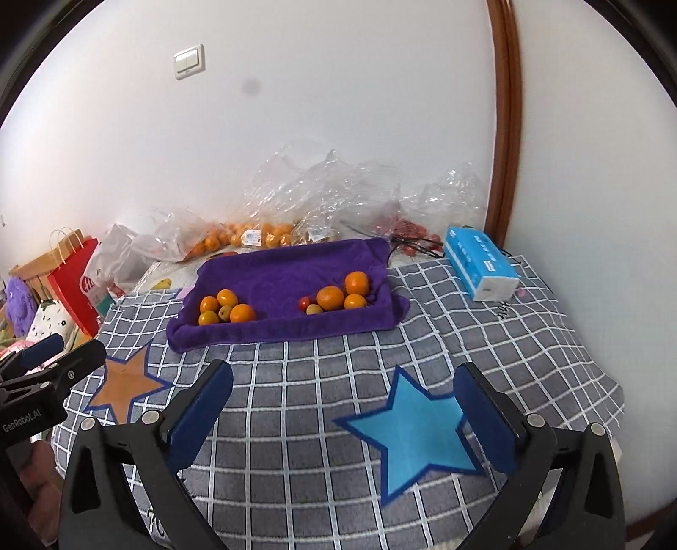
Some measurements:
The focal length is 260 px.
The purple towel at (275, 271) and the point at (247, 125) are 368 millimetres apart.
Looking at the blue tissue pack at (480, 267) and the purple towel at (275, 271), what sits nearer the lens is the blue tissue pack.
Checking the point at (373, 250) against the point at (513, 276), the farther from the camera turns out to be the point at (373, 250).
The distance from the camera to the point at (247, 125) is 503 millimetres.
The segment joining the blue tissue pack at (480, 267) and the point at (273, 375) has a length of 350 millimetres.
